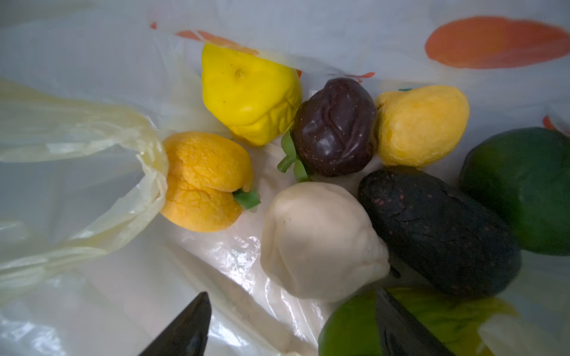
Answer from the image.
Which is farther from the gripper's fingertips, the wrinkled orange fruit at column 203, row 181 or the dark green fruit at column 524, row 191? The dark green fruit.
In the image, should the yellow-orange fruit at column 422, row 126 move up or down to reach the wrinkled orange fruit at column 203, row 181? Down.
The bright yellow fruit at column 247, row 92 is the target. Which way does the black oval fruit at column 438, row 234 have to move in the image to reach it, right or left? Left.
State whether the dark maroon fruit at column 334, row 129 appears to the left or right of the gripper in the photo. Right.
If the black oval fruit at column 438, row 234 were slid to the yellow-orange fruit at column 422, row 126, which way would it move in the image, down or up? Up.
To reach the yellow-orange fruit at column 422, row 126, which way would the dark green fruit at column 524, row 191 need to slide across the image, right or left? Left.
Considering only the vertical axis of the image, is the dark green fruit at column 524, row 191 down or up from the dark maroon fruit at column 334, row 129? Down.
